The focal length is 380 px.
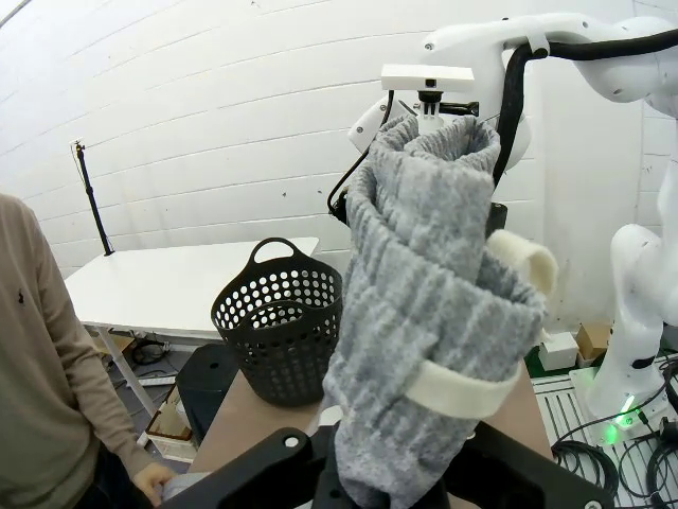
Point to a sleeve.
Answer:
(87, 373)

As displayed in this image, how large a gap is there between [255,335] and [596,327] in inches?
63.72

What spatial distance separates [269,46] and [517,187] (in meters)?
1.291

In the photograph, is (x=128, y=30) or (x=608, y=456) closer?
(x=608, y=456)

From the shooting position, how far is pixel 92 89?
169.5 cm

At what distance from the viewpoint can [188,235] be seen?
1.979 metres

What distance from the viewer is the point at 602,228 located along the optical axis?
155.6 cm

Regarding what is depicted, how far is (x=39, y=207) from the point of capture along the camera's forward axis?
6.800 ft

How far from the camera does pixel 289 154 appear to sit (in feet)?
5.695

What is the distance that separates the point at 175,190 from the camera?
1.885 meters

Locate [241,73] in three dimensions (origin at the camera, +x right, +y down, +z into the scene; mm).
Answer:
(-450, -867, 1615)

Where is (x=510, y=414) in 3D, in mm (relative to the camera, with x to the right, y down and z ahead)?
(295, 264, 573)

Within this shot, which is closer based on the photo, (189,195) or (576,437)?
(576,437)

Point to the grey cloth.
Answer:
(424,308)

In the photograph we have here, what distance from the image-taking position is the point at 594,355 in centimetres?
137.7

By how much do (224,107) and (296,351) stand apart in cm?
147.8

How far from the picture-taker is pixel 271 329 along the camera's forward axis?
55.6cm

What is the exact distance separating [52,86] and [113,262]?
130.7 centimetres

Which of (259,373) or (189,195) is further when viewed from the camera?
(189,195)
